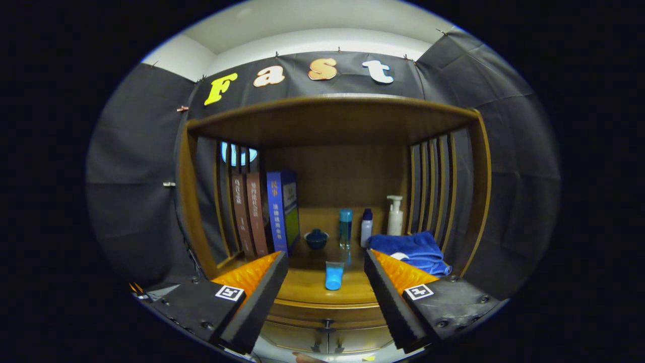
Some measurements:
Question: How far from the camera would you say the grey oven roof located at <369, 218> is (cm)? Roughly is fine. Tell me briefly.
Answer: I can't see the grey oven roof here.

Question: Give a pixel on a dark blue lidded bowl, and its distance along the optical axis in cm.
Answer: <316, 238>, 45 centimeters

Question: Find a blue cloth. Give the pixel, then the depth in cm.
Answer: <411, 249>, 29 centimeters

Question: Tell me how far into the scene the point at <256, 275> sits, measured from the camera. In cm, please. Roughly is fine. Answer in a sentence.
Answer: The z-distance from the camera to the point at <256, 275> is 9 centimeters.

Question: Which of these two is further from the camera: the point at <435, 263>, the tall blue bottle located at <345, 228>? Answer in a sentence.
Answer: Checking the point at <435, 263> against the tall blue bottle located at <345, 228>, the farther from the camera turns out to be the tall blue bottle located at <345, 228>.

